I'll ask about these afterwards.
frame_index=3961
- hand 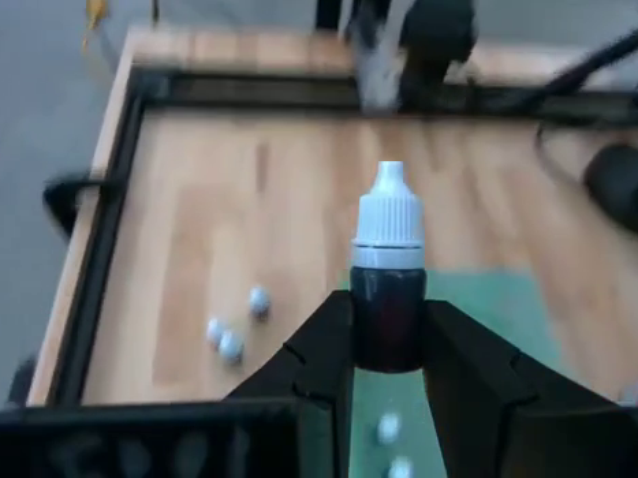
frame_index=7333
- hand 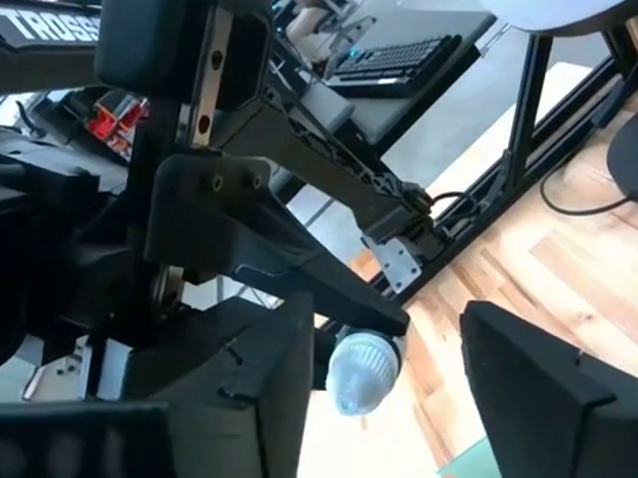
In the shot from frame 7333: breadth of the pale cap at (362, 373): 0.02 metres
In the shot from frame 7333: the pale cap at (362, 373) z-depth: 0.11 metres
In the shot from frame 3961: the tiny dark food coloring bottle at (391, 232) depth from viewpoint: 0.10 metres
